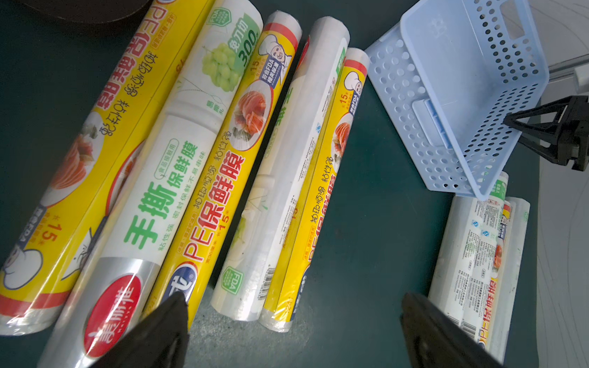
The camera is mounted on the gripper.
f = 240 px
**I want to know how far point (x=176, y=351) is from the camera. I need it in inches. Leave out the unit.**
3.6

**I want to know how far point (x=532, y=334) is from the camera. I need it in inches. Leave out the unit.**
22.4

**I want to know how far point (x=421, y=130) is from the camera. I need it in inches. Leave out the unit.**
12.9

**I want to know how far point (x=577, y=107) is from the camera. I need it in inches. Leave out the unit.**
12.1

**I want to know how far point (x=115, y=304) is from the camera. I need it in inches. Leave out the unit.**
6.6

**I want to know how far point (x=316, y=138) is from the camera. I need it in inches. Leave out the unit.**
9.8

